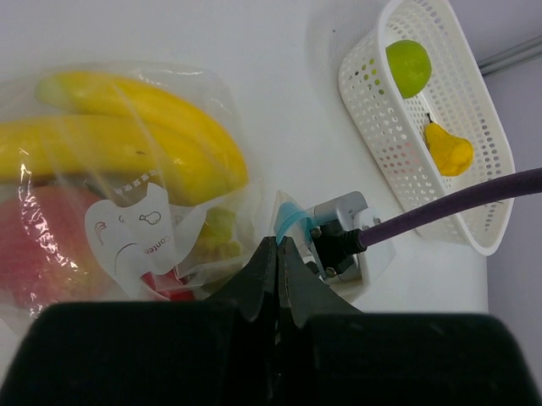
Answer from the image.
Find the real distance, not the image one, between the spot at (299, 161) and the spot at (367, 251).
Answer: approximately 22.4 centimeters
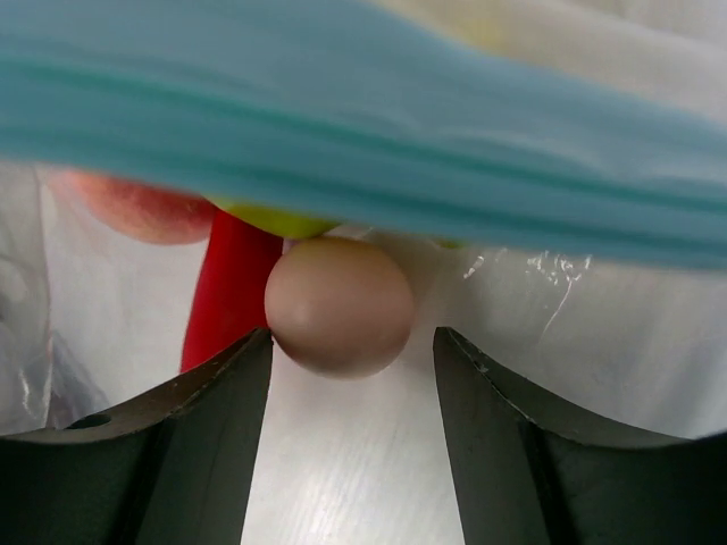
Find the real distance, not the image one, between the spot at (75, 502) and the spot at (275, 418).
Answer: approximately 16.0 centimeters
